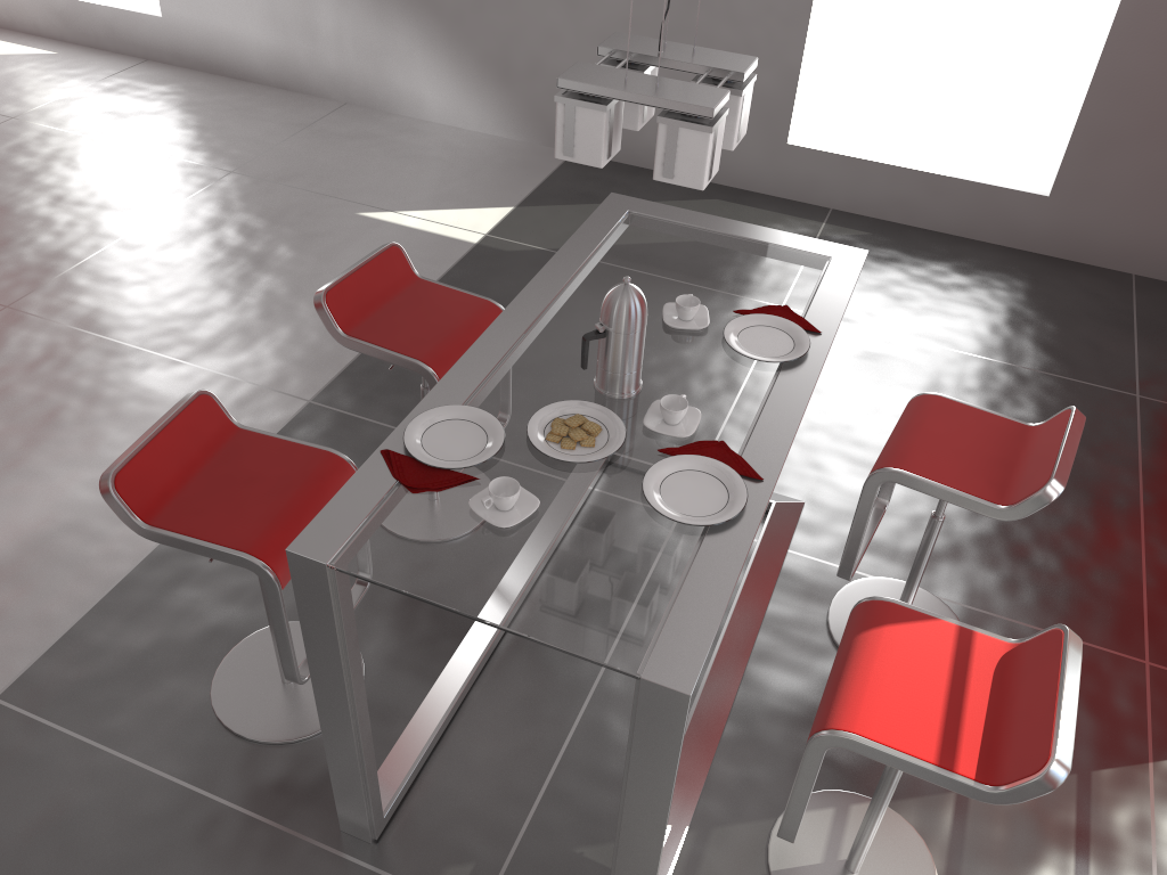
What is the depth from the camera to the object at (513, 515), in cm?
200.7
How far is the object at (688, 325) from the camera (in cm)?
257.9
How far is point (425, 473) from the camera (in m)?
2.056
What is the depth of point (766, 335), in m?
2.509
